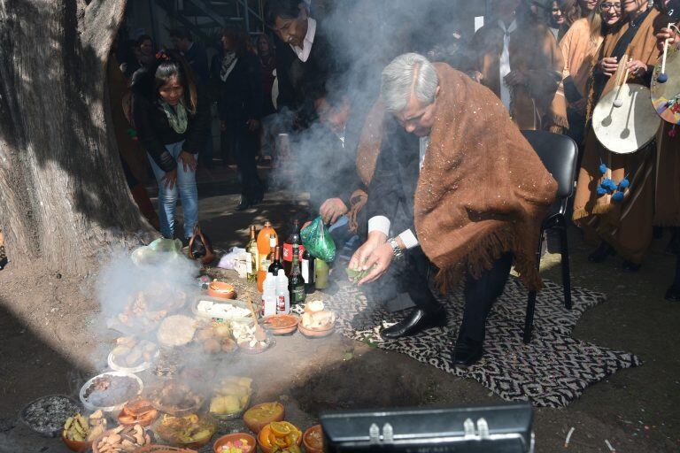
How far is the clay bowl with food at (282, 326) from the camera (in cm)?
425.0
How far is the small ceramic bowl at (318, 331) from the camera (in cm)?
413.7
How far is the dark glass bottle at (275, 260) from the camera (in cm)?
456.2
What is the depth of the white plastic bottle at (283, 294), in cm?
444.9
